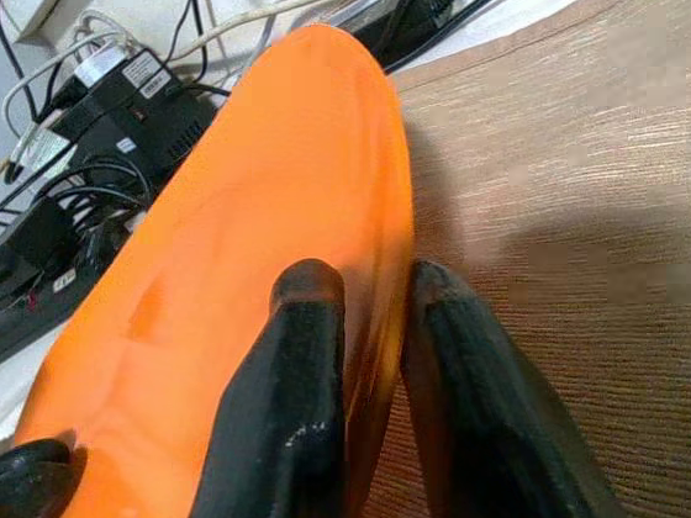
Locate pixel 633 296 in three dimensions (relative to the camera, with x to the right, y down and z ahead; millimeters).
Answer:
(63, 8, 110)

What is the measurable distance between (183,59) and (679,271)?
50.2cm

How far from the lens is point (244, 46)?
0.455 m

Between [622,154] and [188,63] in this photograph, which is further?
[188,63]

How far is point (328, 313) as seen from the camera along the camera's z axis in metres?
0.074

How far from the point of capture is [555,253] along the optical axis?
5.17 inches

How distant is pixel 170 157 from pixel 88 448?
323 millimetres

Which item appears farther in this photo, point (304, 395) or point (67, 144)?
point (67, 144)

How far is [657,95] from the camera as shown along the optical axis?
0.146m

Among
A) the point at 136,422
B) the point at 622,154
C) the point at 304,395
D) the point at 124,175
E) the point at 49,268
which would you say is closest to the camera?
the point at 304,395

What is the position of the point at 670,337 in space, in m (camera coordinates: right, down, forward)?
(0.064, 0.015, 0.100)

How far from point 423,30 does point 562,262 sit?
0.239 m

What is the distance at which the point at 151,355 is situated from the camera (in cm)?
20.5

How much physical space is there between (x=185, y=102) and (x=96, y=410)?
35.5 centimetres

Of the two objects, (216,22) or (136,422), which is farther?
(216,22)

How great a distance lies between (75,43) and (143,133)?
16.6 cm

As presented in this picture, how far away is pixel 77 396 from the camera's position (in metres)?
0.234

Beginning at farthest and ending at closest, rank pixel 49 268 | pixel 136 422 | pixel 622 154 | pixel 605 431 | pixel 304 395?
pixel 49 268, pixel 136 422, pixel 622 154, pixel 605 431, pixel 304 395

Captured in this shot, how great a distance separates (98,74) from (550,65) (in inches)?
16.23

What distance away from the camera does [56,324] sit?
38.7 cm

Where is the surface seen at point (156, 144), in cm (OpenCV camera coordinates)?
(-18.2, -11.0, 46.4)

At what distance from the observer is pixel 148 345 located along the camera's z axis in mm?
210

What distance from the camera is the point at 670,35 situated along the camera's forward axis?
0.163 metres
